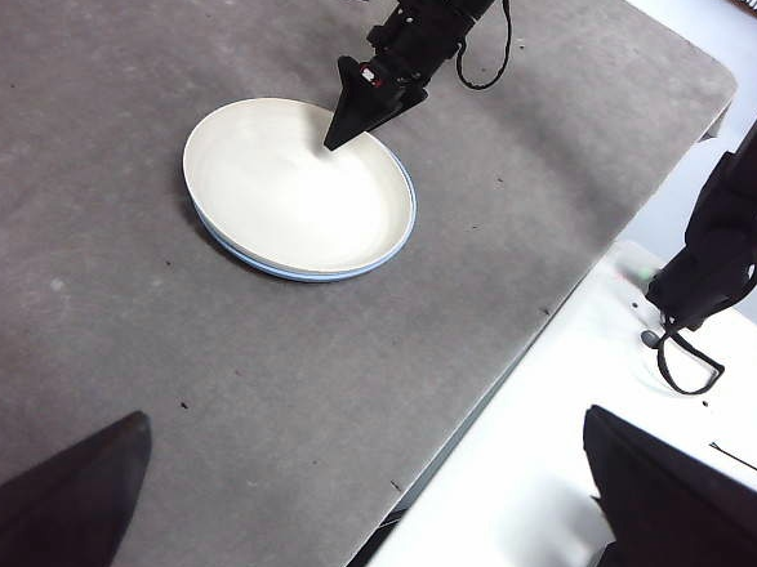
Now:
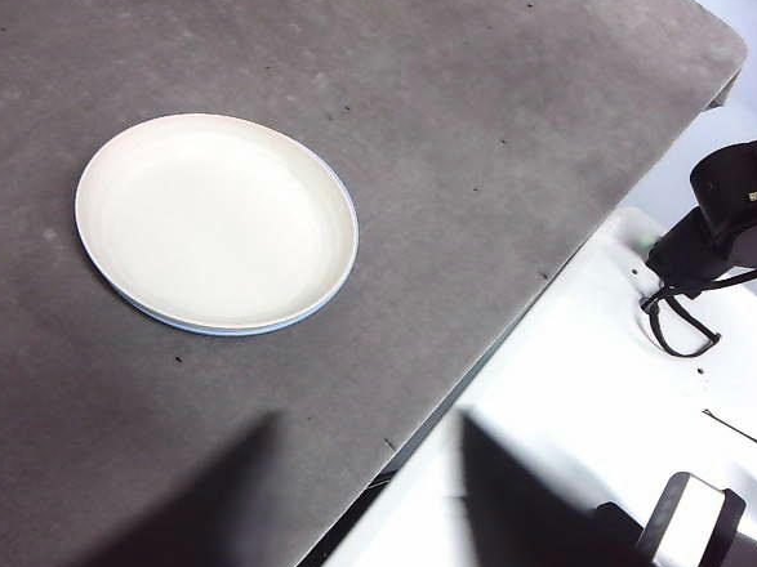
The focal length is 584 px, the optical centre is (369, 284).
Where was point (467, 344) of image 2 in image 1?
[471, 382]
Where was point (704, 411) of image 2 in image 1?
[711, 445]
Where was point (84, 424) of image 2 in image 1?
hidden
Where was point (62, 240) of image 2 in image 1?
[68, 289]
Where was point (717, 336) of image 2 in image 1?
[722, 367]
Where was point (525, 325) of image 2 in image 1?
[528, 361]
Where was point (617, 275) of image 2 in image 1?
[617, 308]
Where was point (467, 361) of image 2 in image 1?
[472, 399]
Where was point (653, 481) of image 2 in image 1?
hidden
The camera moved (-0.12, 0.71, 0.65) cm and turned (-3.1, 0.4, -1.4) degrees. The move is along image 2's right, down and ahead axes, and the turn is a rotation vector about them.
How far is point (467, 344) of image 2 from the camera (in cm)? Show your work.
Match in image 1: (471, 382)
Lens distortion: small
With the camera's turn undone = (471, 382) rotated by (3.1, -0.4, 1.4) degrees = (464, 352)
Disparity in y = 352 - 344 = 8 px, too small to triangulate
Depth by eye: about 47.4 cm
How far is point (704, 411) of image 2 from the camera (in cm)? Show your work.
Match in image 1: (711, 445)
Lens distortion: small
With the camera's turn undone = (711, 445) rotated by (3.1, -0.4, 1.4) degrees = (697, 419)
Disparity in y = 419 - 411 = 8 px, too small to triangulate
Depth by eye: about 49.3 cm
